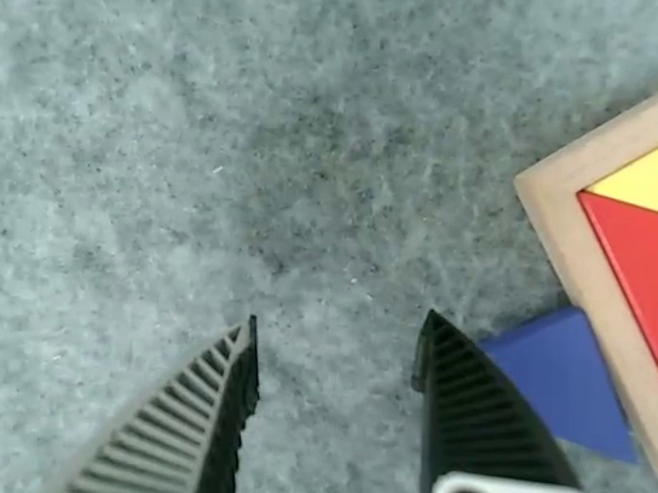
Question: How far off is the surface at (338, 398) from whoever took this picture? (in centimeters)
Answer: 13.5 centimeters.

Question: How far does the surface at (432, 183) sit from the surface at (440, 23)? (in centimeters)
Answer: 3.4 centimeters.

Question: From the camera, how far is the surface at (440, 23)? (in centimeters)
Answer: 12.0 centimeters.

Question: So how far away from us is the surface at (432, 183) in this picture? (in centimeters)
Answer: 12.6 centimeters.

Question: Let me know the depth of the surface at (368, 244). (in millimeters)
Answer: 128 millimeters.

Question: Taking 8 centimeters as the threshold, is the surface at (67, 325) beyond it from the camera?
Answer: Yes.

